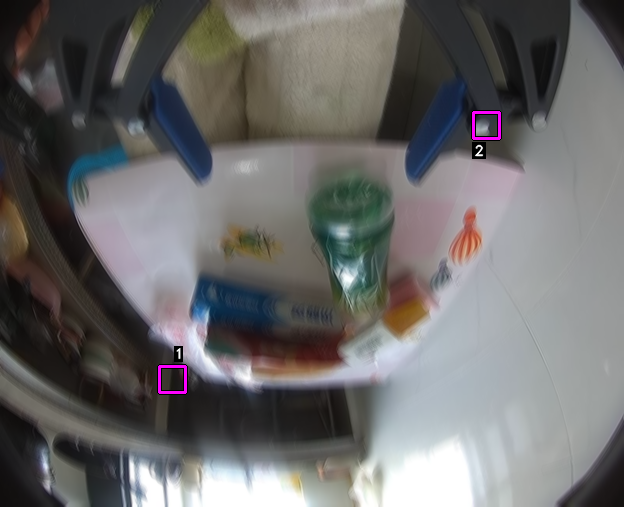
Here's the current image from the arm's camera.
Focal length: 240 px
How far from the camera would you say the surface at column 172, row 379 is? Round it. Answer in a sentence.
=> I'd estimate 116 cm.
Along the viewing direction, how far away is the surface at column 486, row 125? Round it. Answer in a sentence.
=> The camera is 6 cm from the surface at column 486, row 125.
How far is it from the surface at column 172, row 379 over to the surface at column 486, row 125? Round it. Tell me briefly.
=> About 170 cm apart.
